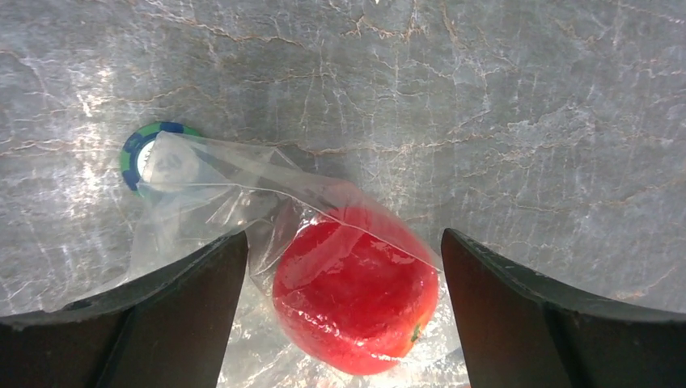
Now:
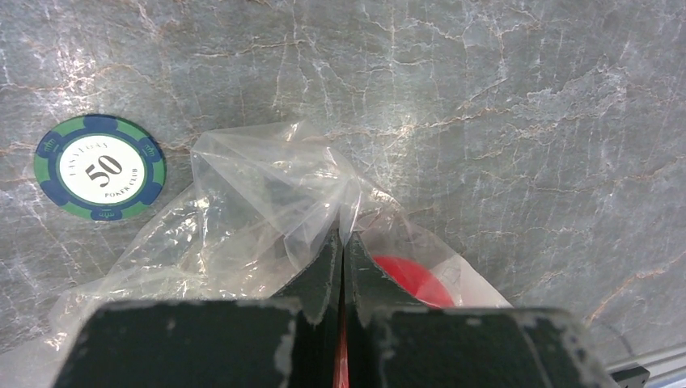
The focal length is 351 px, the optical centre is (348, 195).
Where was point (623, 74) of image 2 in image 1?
[591, 112]
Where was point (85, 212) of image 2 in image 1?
[150, 197]
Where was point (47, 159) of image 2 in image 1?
[129, 154]
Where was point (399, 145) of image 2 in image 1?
[399, 160]
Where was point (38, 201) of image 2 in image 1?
[117, 187]
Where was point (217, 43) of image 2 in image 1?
[262, 72]
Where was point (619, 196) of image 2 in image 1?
[594, 218]
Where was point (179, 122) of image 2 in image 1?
[228, 131]
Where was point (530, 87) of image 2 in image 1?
[510, 118]
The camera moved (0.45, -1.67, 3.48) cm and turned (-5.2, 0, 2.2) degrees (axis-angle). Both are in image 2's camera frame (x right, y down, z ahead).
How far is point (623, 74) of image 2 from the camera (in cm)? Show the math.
Same point in image 1: (591, 112)
Lens distortion: small
Without the rotation = (591, 112) rotated by (5.2, 0, -2.2) degrees = (594, 68)
Parallax in x = 594 - 623 = -29 px
Pixels from centre = 594 - 348 = 246 px
Depth = (focal length * move right - pixels from centre * move ahead) / parallax = (351 * 0.45 - 246 * 3.48) / (-29) = (157.95 - 856.08) / (-29) = -698.13 / (-29) = 24.1 cm
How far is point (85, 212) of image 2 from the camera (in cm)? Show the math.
Same point in image 1: (150, 197)
Lens distortion: small
Without the rotation = (150, 197) rotated by (5.2, 0, -2.2) degrees = (149, 173)
Parallax in x = 149 - 85 = 64 px
Pixels from centre = 149 - 348 = -199 px
Depth = (focal length * move right - pixels from centre * move ahead) / parallax = (351 * 0.45 - (-199) * 3.48) / 64 = (157.95 - (-692.52)) / 64 = 850.47 / 64 = 13.3 cm
